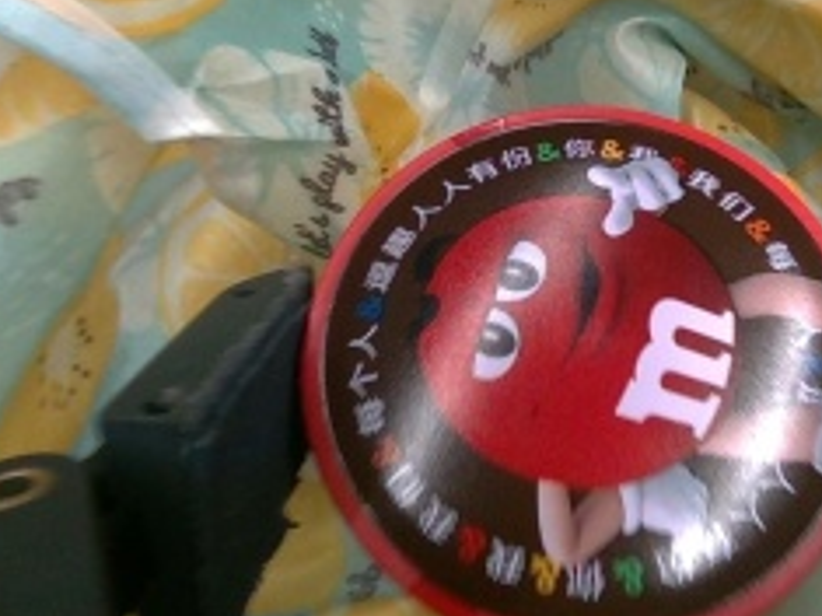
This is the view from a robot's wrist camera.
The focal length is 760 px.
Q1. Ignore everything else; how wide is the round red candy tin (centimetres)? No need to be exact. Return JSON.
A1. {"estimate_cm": 6}

